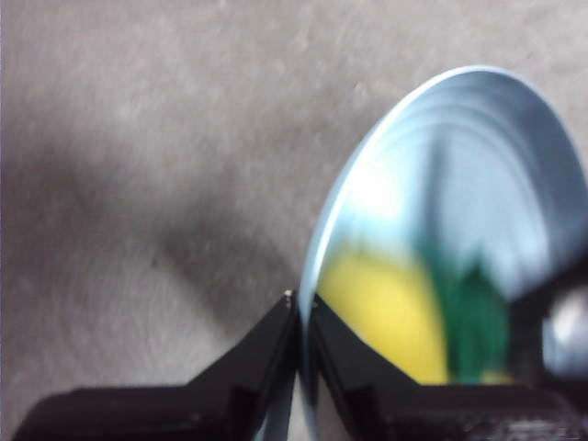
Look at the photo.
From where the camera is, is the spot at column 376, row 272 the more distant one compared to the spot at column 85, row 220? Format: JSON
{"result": false}
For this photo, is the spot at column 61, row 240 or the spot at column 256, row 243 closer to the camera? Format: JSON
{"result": "spot at column 61, row 240"}
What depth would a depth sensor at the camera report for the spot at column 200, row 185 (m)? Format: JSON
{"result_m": 0.283}
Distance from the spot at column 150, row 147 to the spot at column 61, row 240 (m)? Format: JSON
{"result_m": 0.080}
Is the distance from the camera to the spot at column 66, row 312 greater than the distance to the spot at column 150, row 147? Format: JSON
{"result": false}
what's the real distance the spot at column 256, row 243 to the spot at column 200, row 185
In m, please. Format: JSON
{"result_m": 0.055}
